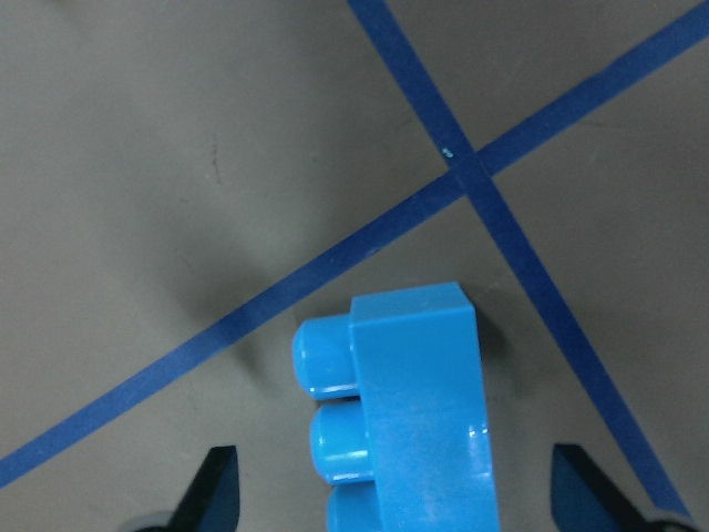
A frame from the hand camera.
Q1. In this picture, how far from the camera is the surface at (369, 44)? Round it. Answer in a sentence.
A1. The depth is 0.16 m.

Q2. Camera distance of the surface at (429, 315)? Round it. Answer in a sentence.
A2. It's roughly 0.15 m from the lens.

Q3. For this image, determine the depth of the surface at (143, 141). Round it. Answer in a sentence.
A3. The camera is 0.17 m from the surface at (143, 141).

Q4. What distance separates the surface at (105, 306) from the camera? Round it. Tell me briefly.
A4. Roughly 0.18 m from the viewpoint.

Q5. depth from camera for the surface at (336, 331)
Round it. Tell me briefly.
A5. About 0.16 m.

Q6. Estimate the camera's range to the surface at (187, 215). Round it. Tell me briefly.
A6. About 0.18 m from the camera.

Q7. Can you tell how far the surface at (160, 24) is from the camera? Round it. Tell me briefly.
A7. About 0.16 m.

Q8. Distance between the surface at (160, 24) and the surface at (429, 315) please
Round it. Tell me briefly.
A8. Around 0.13 m, point to point.

